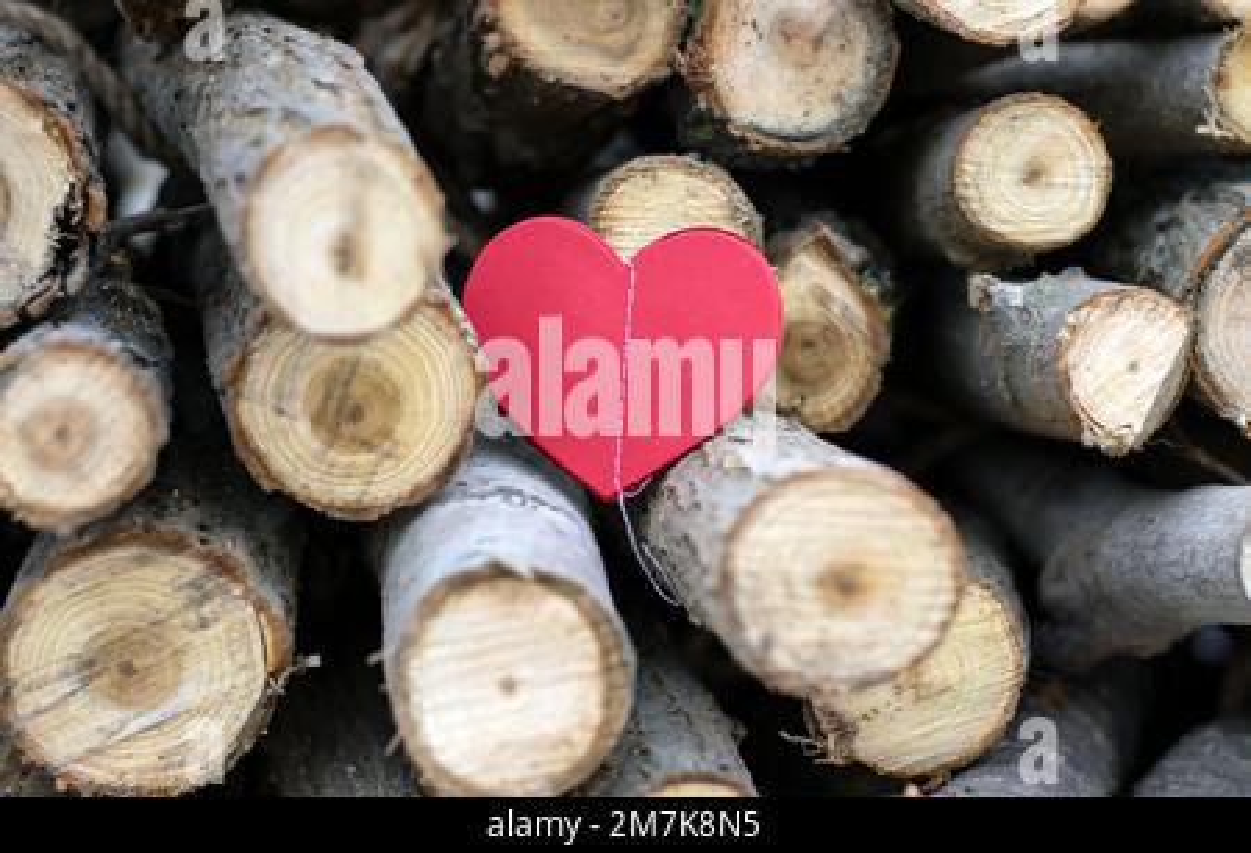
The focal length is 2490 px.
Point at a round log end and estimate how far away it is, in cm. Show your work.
Position in the image: (357, 415)
Edge pixels: (234, 437), (476, 393)
Span in the image = √((476 - 234)² + (437 - 393)²) = 246 px
True span ≈ 7.0 cm
Distance = focal length × true span / span in the image = 2490 × 7.0 / 246 = 70.9 cm
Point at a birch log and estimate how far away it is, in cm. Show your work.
Position in the image: (501, 634)
Edge pixels: (482, 448), (518, 793)
Span in the image = √((518 - 482)² + (793 - 448)²) = 347 px
True span ≈ 9.4 cm
Distance = focal length × true span / span in the image = 2490 × 9.4 / 347 = 67.5 cm
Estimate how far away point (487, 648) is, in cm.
67.2
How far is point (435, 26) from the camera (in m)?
0.922
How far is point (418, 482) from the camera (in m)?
0.714
